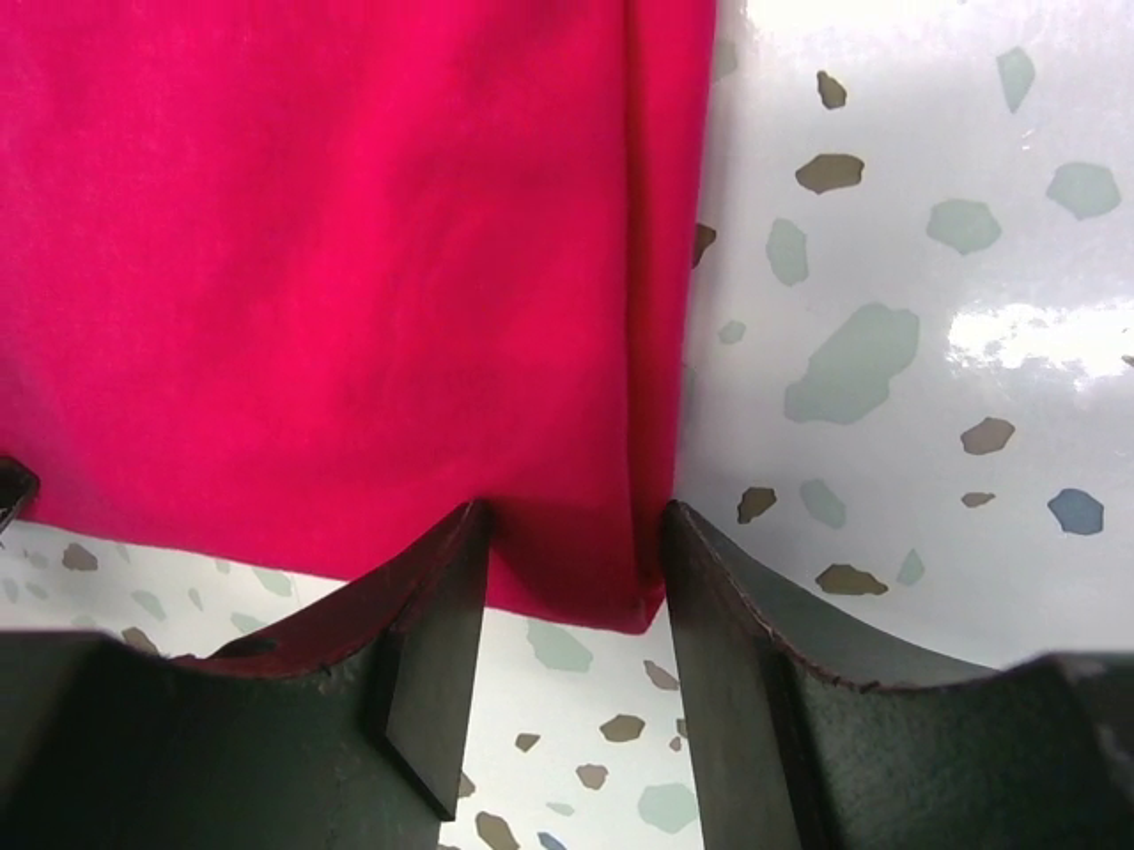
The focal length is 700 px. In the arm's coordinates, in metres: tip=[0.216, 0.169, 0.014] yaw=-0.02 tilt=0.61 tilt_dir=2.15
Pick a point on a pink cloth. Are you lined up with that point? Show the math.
Pink cloth: pixel (344, 273)
Spot straight below the gripper: (574, 519)
Gap right in the picture ≈ -0.041 m
Gap up in the picture ≈ 0.052 m
Picture right, in the arm's axes = (cos(yaw), sin(yaw)) = (cos(-0.02), sin(-0.02)) = (1.000, -0.020)
Picture up, in the arm's axes = (-sin(yaw), cos(yaw)) = (0.020, 1.000)
Move = gap right × picture right + gap up × picture up = -0.041 × (1.000, -0.020) + 0.052 × (0.020, 1.000) = (-0.040, 0.053) m
Target = tip + move = (0.216, 0.169) + (-0.040, 0.053) = (0.176, 0.222) m
Length of the move = √((-0.040)² + 0.053²) = 0.066 m
Lined up (within 0.02 m)? 0.066 ≥ 0.02, so no
